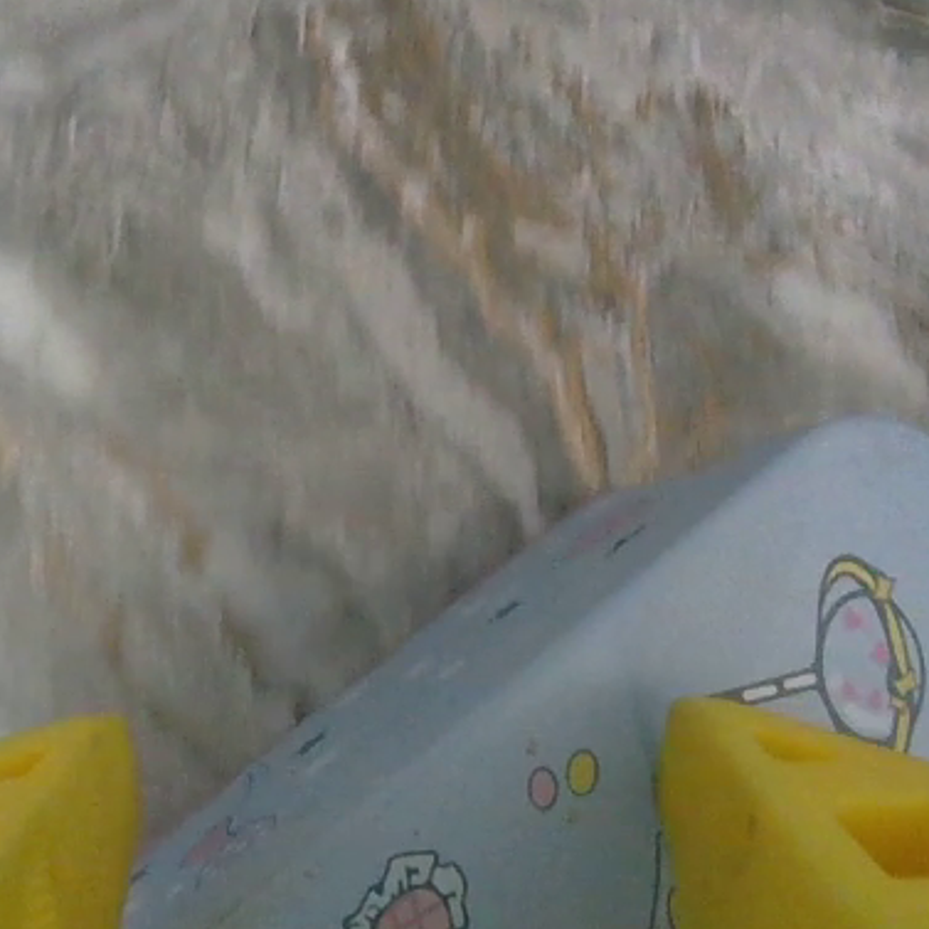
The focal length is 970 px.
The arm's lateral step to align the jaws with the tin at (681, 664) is thirty millimetres to the right.
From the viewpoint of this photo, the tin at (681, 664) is one hundred one millimetres away.
